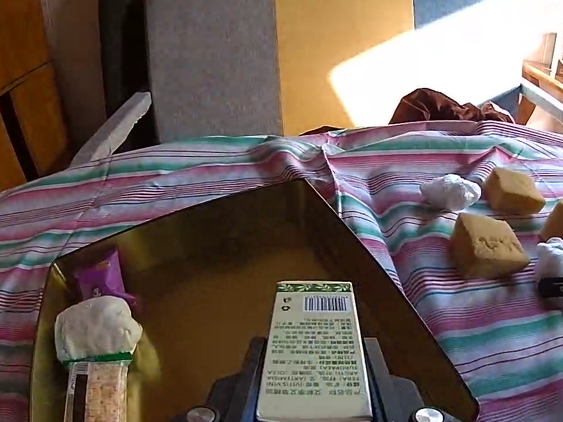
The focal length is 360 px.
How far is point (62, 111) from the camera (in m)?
1.066
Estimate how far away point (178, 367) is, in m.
0.265
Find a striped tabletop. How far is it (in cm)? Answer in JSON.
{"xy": [519, 358], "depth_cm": 25.0}
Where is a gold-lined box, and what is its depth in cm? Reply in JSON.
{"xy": [208, 288], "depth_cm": 32.6}
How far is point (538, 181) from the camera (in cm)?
45.7
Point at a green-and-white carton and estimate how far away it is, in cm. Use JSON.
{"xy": [310, 353], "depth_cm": 10.5}
